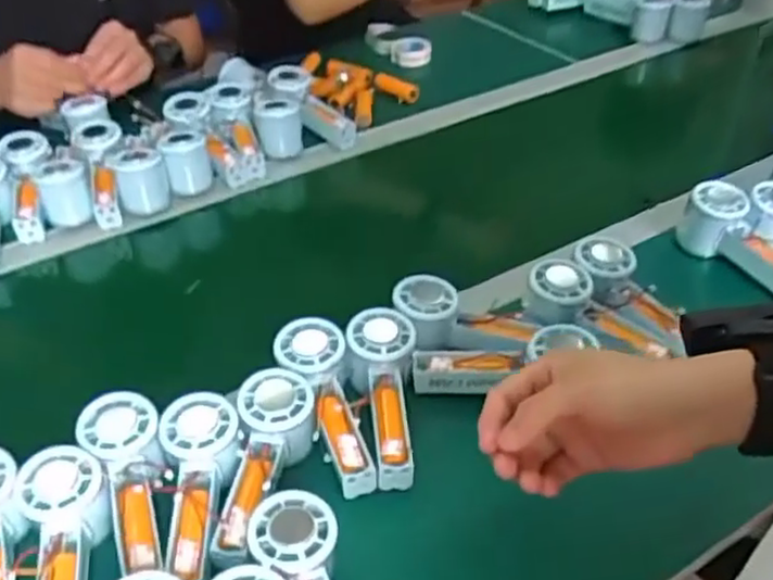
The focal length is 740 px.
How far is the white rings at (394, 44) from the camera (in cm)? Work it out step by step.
Edges: (369, 27), (430, 63)
Real span ≈ 11.4 cm
Apparent span = √((430 - 369)² + (63 - 27)²) = 71 px
Distance from the camera = focal length × real span / apparent span = 740 × 11.4 / 71 = 118.8 cm
